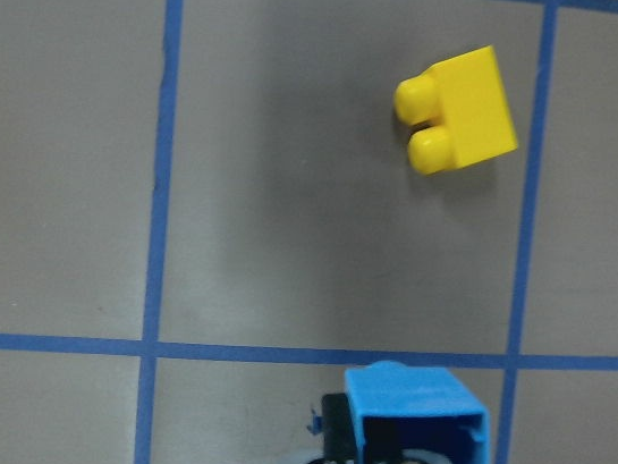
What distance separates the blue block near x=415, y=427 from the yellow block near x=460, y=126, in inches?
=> Close to 8.5 inches.
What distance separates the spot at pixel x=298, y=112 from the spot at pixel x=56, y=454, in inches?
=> Close to 10.3 inches.
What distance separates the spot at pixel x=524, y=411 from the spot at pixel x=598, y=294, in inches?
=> Close to 3.7 inches.
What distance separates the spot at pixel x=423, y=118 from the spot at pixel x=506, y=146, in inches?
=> Close to 2.0 inches.
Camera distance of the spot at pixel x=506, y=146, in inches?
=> Depth: 12.2 inches.
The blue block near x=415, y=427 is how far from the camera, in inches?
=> That's 5.3 inches.
